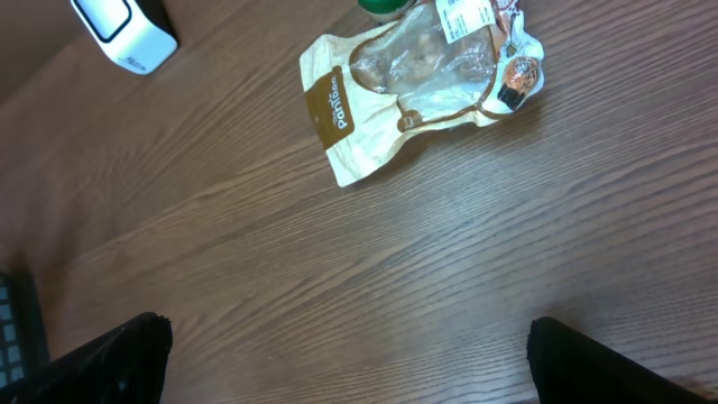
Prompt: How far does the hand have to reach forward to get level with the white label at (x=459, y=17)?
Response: ~0.268 m

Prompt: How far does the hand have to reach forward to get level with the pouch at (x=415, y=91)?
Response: ~0.261 m

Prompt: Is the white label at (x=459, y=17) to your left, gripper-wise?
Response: no

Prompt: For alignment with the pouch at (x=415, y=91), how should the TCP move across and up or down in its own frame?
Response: 0.051 m to the right; 0.025 m up

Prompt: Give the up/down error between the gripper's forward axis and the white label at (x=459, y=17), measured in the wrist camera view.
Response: 0.085 m up

